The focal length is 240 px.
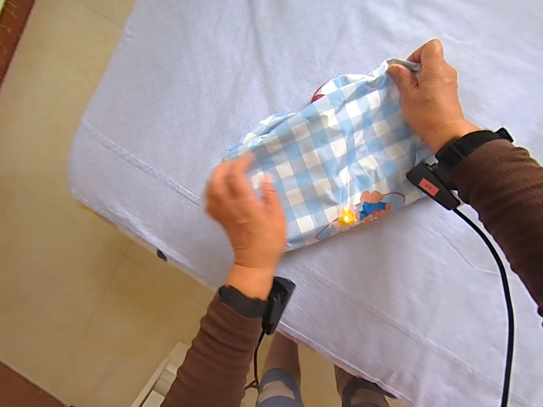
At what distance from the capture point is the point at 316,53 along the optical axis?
37.0 centimetres

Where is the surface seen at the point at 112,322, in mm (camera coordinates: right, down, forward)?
(-726, 543, 1088)

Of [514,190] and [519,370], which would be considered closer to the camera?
[514,190]

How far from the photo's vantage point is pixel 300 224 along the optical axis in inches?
13.28

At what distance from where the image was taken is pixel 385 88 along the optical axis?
0.34 metres

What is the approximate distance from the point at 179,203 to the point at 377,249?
342mm

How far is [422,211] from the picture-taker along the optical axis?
1.235ft

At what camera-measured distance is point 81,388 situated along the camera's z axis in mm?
1103

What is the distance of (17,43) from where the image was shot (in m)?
0.98

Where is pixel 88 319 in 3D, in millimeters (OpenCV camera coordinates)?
(-785, 498, 1018)

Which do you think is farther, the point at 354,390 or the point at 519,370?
the point at 354,390

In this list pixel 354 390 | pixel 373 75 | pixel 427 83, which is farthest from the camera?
pixel 354 390

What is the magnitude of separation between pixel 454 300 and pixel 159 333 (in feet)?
4.24

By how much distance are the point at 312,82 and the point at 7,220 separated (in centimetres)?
137.5

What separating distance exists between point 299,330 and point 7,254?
128.5cm

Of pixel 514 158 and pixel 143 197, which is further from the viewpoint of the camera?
pixel 143 197

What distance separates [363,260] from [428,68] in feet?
0.93

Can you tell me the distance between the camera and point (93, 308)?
1028 mm

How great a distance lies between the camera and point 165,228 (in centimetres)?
42.3

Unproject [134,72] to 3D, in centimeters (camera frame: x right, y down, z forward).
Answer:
(-23.1, -22.0, 40.0)

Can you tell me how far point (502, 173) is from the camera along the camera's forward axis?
0.23 m

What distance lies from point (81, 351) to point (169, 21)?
136.0 cm

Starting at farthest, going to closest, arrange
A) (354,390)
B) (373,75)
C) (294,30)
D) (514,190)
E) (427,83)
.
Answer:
1. (354,390)
2. (294,30)
3. (373,75)
4. (427,83)
5. (514,190)
